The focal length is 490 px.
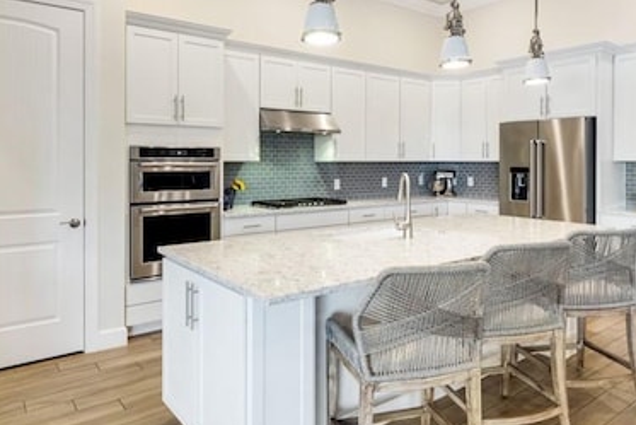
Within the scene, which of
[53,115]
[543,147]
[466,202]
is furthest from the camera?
[466,202]

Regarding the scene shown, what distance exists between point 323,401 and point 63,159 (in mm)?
2372

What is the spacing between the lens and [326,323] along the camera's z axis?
84.7 inches

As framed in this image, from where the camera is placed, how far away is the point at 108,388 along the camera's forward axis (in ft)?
9.88

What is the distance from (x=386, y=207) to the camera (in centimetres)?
537

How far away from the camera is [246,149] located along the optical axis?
452 cm

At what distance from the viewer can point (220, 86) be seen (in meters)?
4.10

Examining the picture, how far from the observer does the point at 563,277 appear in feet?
7.68

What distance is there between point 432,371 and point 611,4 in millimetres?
4758

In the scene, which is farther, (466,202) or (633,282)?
(466,202)

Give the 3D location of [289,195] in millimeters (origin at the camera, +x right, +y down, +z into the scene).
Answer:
(-308, -199, 5243)

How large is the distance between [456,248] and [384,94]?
3403 millimetres

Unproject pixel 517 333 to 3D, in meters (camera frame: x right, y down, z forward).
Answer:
(0.91, 0.54, 2.24)

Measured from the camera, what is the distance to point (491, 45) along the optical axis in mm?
5867

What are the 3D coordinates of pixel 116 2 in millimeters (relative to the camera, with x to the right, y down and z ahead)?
(-1451, -1520, 3413)

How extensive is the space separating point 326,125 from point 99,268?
254cm

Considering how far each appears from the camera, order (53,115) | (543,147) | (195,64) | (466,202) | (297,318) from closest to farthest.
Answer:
(297,318) < (53,115) < (195,64) < (543,147) < (466,202)

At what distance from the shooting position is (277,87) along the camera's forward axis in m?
4.69

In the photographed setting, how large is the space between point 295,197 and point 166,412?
290cm

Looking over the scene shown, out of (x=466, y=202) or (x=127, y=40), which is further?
(x=466, y=202)

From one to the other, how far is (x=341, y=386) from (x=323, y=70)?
140 inches

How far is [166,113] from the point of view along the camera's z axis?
382 cm

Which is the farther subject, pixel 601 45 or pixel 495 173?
pixel 495 173
